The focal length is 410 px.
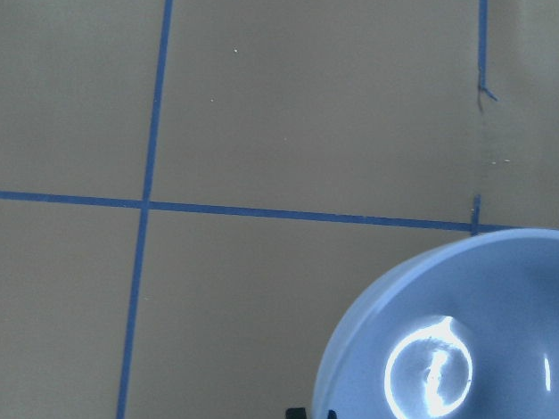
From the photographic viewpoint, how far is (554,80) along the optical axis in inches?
19.60

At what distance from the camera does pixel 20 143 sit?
481 millimetres

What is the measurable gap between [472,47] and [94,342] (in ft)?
1.83

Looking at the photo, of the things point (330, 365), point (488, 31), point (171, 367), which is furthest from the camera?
point (488, 31)

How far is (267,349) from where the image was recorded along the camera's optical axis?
468 mm

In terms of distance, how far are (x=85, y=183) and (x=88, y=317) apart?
153 millimetres

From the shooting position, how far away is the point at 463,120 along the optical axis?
494mm

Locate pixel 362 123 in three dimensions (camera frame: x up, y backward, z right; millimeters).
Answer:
(102, -492, 98)

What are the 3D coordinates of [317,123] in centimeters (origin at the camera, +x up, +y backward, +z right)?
(10.2, -49.1, 4.5)

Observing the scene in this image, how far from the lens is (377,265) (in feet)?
1.57

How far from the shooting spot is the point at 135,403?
457mm

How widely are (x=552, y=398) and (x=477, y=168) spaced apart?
34.5 centimetres

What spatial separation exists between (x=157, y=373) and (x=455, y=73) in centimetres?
49.2

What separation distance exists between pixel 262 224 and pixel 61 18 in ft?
1.12

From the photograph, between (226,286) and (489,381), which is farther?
(226,286)

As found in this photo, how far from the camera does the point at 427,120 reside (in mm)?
493

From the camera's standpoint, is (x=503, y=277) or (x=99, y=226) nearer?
(x=503, y=277)

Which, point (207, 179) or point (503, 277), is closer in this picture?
point (503, 277)

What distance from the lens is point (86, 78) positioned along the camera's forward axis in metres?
0.49

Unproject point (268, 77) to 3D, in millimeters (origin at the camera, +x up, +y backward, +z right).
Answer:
(157, -494, -13)

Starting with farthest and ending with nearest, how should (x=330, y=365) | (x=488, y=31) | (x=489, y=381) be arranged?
(x=488, y=31), (x=489, y=381), (x=330, y=365)

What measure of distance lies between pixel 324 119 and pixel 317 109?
0.01 meters

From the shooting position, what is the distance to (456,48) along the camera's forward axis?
49.9 centimetres
